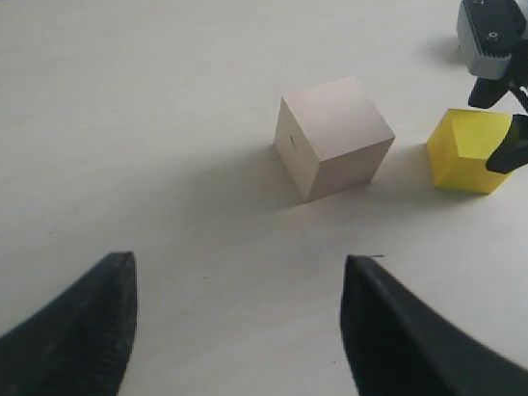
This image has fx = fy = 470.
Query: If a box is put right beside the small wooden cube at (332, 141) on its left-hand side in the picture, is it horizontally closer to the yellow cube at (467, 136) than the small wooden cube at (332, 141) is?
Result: no
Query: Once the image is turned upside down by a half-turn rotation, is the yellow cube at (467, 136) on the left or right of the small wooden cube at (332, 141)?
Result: left
